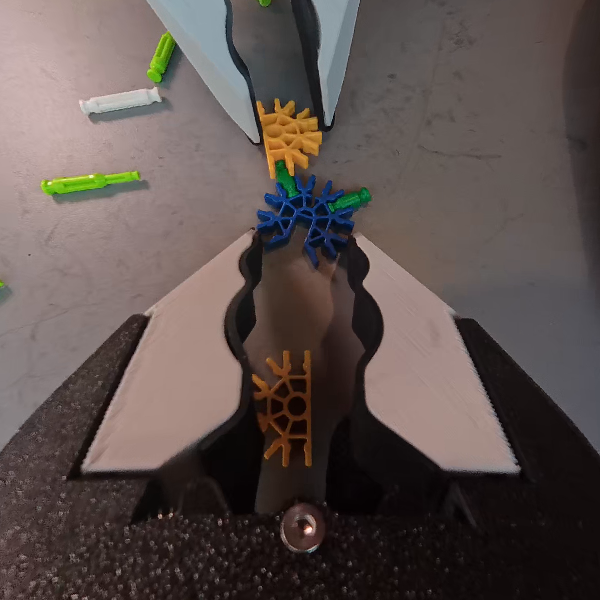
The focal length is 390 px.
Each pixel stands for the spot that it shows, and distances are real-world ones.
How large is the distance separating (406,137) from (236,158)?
7.4cm

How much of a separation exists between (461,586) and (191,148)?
167mm

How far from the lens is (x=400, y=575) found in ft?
0.162

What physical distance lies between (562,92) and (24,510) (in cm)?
22.9

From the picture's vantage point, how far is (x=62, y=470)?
6.5 centimetres

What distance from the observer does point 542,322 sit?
14.7 centimetres

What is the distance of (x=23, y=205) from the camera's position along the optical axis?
0.524 feet

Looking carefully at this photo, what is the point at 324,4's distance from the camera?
12.3 cm

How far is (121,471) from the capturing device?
65 mm

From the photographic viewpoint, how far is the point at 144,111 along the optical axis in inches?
6.65

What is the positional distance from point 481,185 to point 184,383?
143mm

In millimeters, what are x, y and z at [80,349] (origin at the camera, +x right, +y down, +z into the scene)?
(-80, 17, 147)

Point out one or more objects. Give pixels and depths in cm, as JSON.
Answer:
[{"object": "blue connector", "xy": [306, 217], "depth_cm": 15.0}]

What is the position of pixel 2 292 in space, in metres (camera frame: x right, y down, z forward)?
(-0.113, -0.004, 0.152)

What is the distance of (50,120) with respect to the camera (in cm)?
16.8
